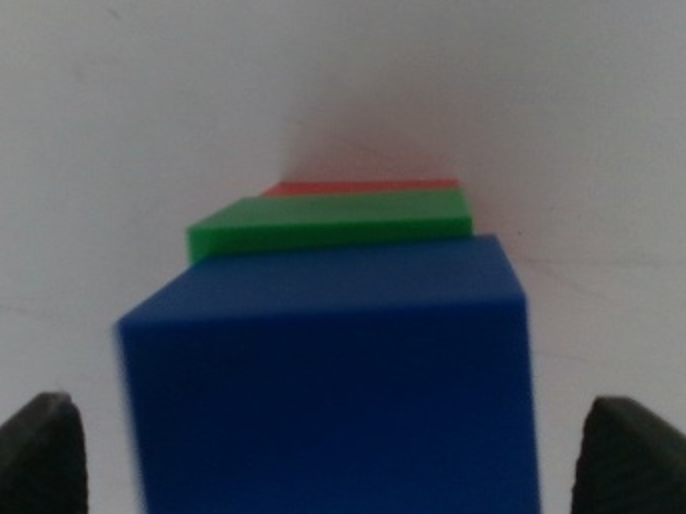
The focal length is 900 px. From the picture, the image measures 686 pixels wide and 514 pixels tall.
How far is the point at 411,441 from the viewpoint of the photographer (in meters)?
0.13

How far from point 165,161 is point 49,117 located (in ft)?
0.11

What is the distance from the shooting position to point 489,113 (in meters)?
0.24

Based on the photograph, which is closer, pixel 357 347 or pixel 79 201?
pixel 357 347

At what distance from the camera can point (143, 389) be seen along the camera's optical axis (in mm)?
129

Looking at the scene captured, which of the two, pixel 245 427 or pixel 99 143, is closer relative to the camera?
pixel 245 427

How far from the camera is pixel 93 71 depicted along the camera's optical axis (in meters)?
0.24

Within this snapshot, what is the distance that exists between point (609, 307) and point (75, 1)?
0.17m

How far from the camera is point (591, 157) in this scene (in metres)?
0.24

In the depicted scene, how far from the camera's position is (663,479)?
0.10m

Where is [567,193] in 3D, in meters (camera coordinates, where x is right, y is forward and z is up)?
(0.059, 0.244, 0.017)

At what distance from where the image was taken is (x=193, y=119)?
0.24 metres

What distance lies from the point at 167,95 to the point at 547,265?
0.368 ft

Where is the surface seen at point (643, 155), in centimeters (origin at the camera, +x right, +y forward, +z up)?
(7.7, 24.2, 2.7)

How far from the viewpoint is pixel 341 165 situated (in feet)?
0.81

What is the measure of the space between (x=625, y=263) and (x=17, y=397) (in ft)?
0.57

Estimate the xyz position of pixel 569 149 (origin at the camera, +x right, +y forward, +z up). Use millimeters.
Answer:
(59, 243, 28)

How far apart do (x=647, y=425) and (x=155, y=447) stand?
6.6cm

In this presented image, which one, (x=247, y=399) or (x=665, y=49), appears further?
(x=665, y=49)

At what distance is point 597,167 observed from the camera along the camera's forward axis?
24.3 cm

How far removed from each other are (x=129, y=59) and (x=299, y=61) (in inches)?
1.84
